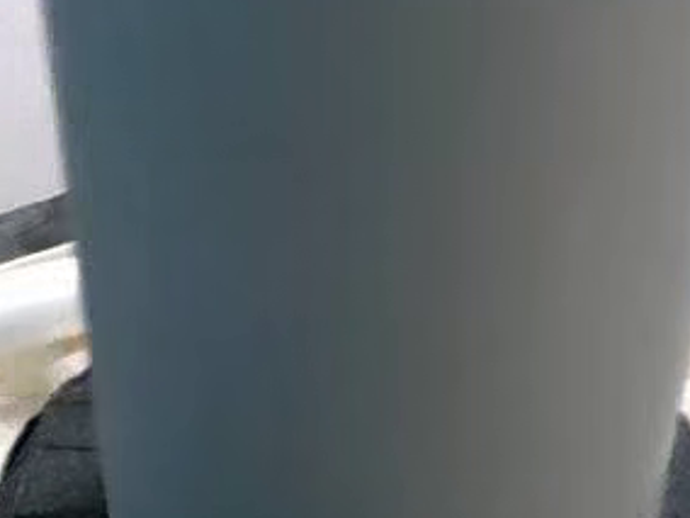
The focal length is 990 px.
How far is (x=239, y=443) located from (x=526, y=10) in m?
0.027

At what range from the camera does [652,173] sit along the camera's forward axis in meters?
0.053

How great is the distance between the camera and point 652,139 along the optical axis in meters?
0.052

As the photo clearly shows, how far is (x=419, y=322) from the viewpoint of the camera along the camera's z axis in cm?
5.2

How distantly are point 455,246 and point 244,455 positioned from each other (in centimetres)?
1.6

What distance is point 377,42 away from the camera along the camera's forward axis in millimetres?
46

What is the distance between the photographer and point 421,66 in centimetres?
4.6

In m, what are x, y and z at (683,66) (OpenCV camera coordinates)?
(0.017, -0.010, 0.052)

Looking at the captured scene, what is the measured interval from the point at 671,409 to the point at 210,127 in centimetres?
3.2

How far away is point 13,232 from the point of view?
506mm

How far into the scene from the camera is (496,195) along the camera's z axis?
0.163ft

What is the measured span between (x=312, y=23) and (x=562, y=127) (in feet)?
0.044

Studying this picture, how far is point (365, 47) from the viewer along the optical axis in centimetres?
4.6

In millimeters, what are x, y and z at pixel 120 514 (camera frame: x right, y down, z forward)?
(-14, 15, 58)

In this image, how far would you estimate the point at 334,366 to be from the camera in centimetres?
5.3

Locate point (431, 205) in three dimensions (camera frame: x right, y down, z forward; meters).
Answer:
(0.004, -0.003, 0.049)

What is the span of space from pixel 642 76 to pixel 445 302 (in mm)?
15
